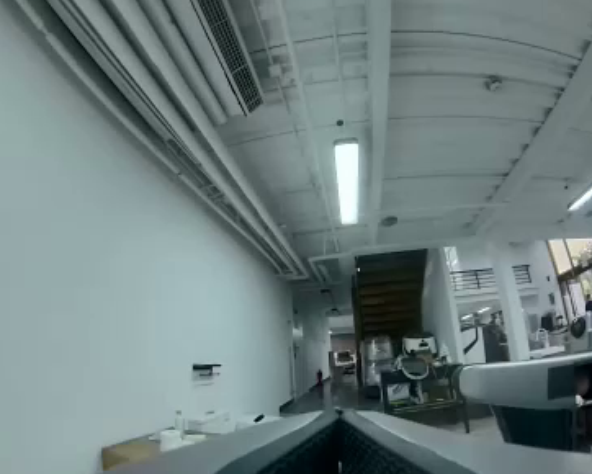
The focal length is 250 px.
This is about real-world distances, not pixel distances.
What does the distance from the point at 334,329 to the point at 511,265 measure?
308.9 cm

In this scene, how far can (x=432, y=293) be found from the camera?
3586mm

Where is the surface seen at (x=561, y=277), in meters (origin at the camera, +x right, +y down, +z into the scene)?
(4.417, 0.438, 2.740)

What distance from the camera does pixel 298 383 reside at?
3.87 m

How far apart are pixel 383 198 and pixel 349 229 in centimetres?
80.7

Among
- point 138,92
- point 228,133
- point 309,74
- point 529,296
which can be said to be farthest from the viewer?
point 529,296

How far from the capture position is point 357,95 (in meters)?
1.77

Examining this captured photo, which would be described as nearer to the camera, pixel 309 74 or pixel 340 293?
pixel 309 74

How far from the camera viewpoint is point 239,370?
7.764 feet

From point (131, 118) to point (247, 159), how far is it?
3.564ft

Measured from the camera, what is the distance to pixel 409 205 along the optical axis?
294.0cm

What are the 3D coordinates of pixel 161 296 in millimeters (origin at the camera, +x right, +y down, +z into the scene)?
(-946, 380, 1618)

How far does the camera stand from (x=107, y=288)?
3.999 ft

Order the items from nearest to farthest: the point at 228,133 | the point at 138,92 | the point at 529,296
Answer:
the point at 138,92
the point at 228,133
the point at 529,296

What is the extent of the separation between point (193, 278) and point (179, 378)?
2.637 feet

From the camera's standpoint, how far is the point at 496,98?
1.56 m

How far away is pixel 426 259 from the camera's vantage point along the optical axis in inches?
148.17

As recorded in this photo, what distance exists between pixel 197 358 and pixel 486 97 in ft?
10.28

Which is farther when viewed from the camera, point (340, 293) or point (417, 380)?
point (340, 293)

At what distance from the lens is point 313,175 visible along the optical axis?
2580mm

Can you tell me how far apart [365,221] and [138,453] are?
3278 mm

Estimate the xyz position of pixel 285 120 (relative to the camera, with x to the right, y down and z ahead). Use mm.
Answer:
(-100, -953, 2005)

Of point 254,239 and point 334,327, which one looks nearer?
point 254,239
